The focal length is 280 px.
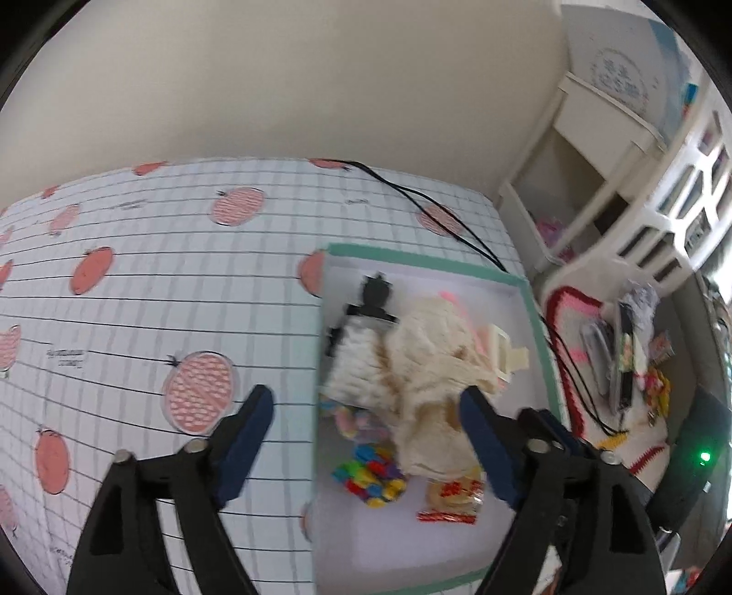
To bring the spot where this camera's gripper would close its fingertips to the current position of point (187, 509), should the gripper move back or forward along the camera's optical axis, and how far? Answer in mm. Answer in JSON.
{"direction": "back", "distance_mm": 86}

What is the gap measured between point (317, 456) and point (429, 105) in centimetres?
48.8

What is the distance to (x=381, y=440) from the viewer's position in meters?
0.17

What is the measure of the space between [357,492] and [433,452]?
0.06m

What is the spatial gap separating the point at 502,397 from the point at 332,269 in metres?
0.20

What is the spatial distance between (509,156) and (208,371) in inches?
22.66

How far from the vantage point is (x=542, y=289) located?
319 mm

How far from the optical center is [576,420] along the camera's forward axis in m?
0.25

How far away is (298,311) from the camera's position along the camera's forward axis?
23.9cm

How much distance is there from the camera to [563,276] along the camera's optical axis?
28.4cm

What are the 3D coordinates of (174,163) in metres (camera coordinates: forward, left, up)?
(0.303, 0.284, 0.224)

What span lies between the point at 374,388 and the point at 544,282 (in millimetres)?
384

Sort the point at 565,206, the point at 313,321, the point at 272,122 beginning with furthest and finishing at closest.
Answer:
the point at 565,206 > the point at 272,122 > the point at 313,321

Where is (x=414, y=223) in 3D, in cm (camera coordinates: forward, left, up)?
(33.0, -6.1, 11.1)

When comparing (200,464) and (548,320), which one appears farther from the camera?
(548,320)

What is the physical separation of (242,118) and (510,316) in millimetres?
484

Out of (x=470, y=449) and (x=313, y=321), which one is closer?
(x=470, y=449)

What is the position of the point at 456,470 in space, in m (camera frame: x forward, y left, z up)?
(0.145, -0.055, -0.094)

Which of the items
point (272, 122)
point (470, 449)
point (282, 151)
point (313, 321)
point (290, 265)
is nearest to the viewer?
point (470, 449)

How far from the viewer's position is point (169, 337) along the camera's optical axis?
0.649 feet

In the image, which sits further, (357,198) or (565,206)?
(565,206)

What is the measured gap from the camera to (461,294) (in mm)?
283

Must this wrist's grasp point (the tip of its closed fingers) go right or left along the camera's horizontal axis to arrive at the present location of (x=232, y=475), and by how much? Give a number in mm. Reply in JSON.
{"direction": "left", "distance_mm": 39}

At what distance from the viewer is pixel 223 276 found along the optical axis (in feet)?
0.78

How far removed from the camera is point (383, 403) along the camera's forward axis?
16.0cm

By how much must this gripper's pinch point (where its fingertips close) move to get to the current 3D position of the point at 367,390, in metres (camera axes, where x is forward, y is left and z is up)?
(0.028, -0.002, -0.009)

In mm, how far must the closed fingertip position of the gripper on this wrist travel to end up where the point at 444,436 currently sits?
60
